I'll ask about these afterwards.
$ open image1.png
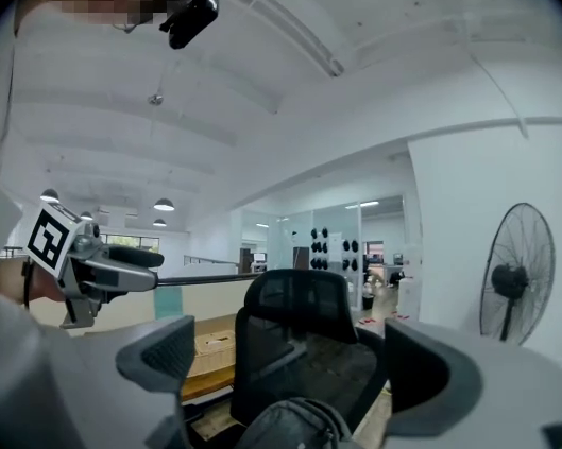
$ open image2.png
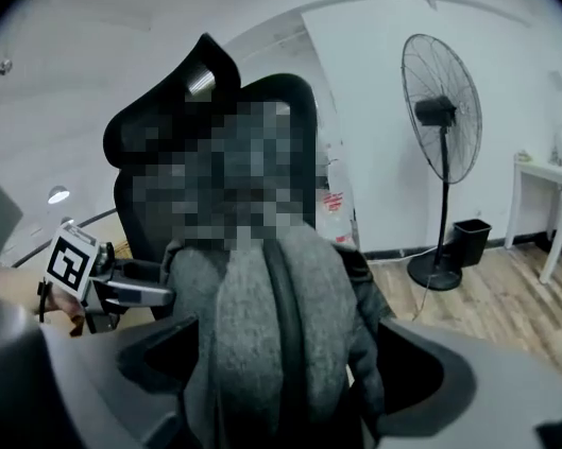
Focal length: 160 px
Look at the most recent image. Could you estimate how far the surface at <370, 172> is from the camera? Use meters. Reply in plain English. 1.1m, roughly.
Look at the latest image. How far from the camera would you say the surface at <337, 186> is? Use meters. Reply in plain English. The camera is 2.2m from the surface at <337, 186>.
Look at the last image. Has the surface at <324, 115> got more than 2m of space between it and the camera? Yes
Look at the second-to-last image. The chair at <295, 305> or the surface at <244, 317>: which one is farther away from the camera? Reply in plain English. The surface at <244, 317> is deeper.
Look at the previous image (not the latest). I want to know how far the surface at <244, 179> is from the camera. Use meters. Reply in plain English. It's 2.9m away.
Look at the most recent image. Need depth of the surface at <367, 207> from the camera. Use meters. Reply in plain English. Looks like 1.2m.
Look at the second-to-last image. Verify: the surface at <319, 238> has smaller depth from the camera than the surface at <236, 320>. No
